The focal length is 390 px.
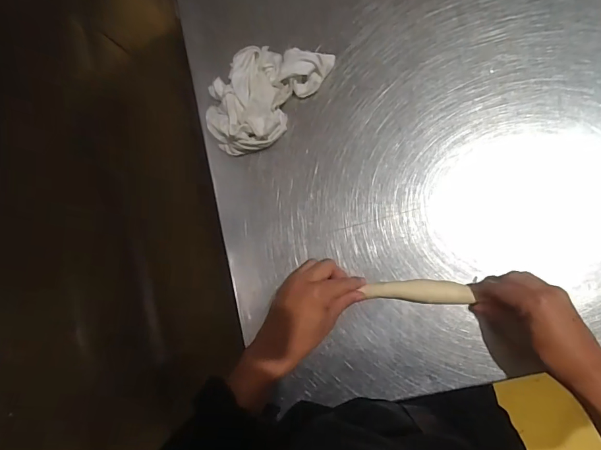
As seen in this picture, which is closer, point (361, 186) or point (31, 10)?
point (361, 186)

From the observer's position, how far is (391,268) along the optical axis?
0.468 m

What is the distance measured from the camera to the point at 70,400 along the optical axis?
568 mm

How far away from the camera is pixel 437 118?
0.477m

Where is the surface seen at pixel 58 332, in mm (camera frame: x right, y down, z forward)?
(-324, 146, 559)

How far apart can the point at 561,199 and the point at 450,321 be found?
203 mm

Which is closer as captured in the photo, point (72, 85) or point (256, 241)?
point (256, 241)

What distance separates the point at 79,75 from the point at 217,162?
0.614 meters

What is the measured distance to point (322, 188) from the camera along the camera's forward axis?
0.495m

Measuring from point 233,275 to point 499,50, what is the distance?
1.443 ft

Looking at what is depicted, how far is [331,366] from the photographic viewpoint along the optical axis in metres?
0.472

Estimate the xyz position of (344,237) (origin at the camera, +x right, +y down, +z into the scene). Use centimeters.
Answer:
(5.6, 1.6, 48.4)

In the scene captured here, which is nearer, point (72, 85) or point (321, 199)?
point (321, 199)

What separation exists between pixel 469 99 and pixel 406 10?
14.3 cm

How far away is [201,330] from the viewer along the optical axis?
882mm

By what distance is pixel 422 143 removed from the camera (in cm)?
47.4

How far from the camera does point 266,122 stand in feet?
1.585

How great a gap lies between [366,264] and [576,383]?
9.50 inches

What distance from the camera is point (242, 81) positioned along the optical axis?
48.4 cm

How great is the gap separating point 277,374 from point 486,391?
37.6 cm

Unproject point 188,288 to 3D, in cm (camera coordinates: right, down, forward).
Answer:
(-23.6, 13.7, 86.3)
